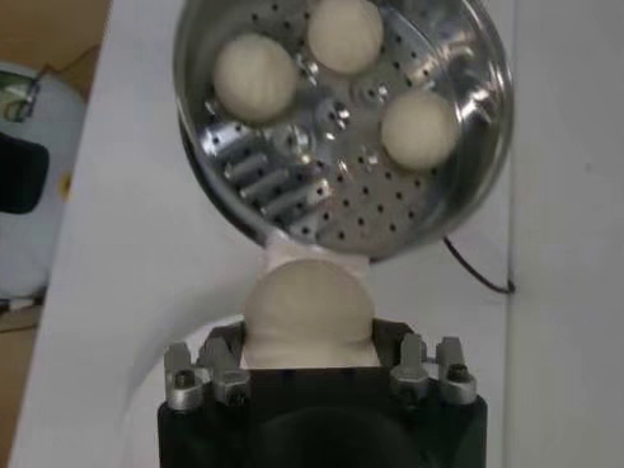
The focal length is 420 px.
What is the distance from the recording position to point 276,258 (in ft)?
1.075

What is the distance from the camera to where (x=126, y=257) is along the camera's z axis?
0.497 meters

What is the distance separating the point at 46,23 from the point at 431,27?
4.312 ft

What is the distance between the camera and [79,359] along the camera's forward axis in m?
0.466

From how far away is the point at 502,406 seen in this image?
1.853 ft

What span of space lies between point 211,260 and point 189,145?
0.210 meters

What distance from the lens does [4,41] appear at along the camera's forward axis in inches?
47.92

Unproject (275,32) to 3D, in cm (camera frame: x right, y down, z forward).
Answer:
(-3.8, -20.3, 42.4)

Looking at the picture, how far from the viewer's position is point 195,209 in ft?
1.723

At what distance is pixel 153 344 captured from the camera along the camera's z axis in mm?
486

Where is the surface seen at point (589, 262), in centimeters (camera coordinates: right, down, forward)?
(31.1, 3.2, 47.7)

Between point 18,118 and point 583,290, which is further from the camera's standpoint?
point 18,118

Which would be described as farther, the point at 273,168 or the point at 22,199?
the point at 22,199

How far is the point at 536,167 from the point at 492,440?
1.234 feet

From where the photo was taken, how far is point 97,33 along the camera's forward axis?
1278 mm

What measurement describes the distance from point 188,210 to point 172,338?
15.8 centimetres

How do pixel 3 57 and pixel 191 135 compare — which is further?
pixel 3 57
